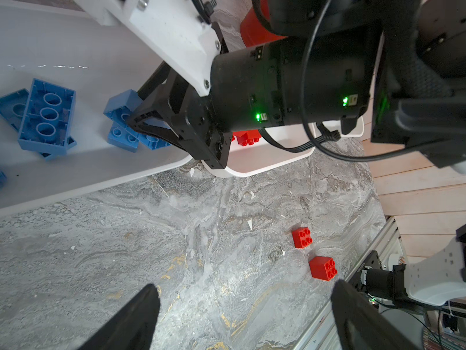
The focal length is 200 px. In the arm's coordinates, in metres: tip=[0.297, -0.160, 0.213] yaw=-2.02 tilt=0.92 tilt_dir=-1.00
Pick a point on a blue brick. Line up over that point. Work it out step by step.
Blue brick: at (44, 134)
Going straight down, the gripper lands at: (159, 259)
Error right in the picture ~ -0.124 m
Error up in the picture ~ 0.115 m
Picture right, in the arm's axes = (cos(yaw), sin(yaw)) = (cos(-2.02), sin(-2.02)) = (-0.434, -0.901)
Picture up, in the arm's axes = (-sin(yaw), cos(yaw)) = (0.901, -0.434)
Move = error right * picture right + error up * picture up = -0.124 * (-0.434, -0.901) + 0.115 * (0.901, -0.434) = (0.157, 0.062) m
Target = tip + move = (0.297, -0.160) + (0.157, 0.062) = (0.454, -0.098) m
Distance to move = sqrt(0.157**2 + 0.062**2) = 0.169 m
Lined up before moving (within 0.02 m)? 0.169 >= 0.02, so no
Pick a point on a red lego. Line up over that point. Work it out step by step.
Red lego: at (249, 136)
Going straight down, the gripper lands at: (159, 259)
Error right in the picture ~ 0.117 m
Error up in the picture ~ 0.179 m
Picture right, in the arm's axes = (cos(yaw), sin(yaw)) = (cos(-2.02), sin(-2.02)) = (-0.434, -0.901)
Picture up, in the arm's axes = (-sin(yaw), cos(yaw)) = (0.901, -0.434)
Move = error right * picture right + error up * picture up = 0.117 * (-0.434, -0.901) + 0.179 * (0.901, -0.434) = (0.111, -0.183) m
Target = tip + move = (0.297, -0.160) + (0.111, -0.183) = (0.408, -0.343) m
Distance to move = sqrt(0.111**2 + (-0.183)**2) = 0.214 m
Lined up before moving (within 0.02 m)? 0.214 >= 0.02, so no
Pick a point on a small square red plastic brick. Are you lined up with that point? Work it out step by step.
Small square red plastic brick: at (321, 265)
Going straight down, the gripper lands at: (159, 259)
Error right in the picture ~ 0.296 m
Error up in the picture ~ -0.025 m
Picture right, in the arm's axes = (cos(yaw), sin(yaw)) = (cos(-2.02), sin(-2.02)) = (-0.434, -0.901)
Picture up, in the arm's axes = (-sin(yaw), cos(yaw)) = (0.901, -0.434)
Move = error right * picture right + error up * picture up = 0.296 * (-0.434, -0.901) + (-0.025) * (0.901, -0.434) = (-0.151, -0.256) m
Target = tip + move = (0.297, -0.160) + (-0.151, -0.256) = (0.146, -0.416) m
Distance to move = sqrt((-0.151)**2 + (-0.256)**2) = 0.297 m
Lined up (within 0.02 m)? 0.297 >= 0.02, so no
